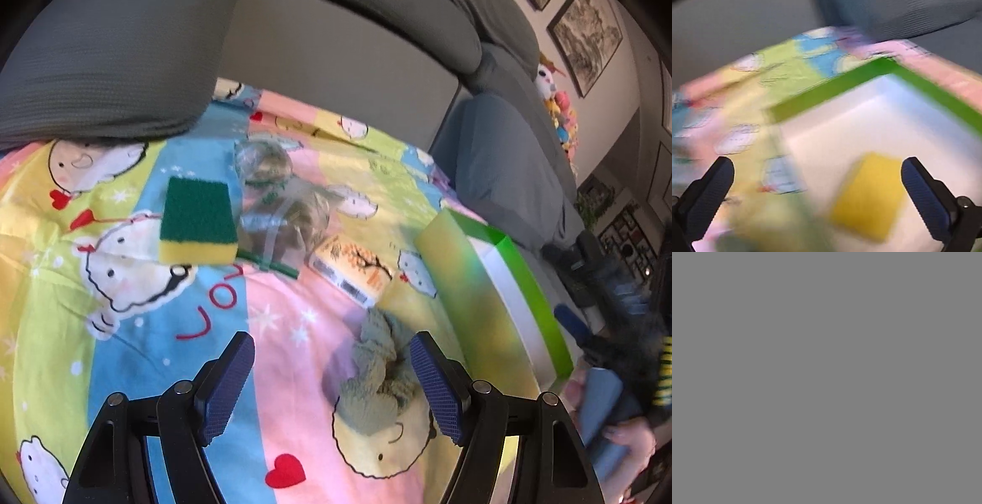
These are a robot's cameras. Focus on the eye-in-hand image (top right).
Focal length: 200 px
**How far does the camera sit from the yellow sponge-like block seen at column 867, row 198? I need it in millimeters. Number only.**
199

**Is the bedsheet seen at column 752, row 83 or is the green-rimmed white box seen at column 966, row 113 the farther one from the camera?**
bedsheet

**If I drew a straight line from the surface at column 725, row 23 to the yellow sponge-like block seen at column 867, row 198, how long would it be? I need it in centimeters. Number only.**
57.2

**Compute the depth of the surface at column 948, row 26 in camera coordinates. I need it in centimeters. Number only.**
55.7

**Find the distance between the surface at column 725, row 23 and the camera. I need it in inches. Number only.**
18.7

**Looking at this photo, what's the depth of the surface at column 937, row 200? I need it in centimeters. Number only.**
7.3

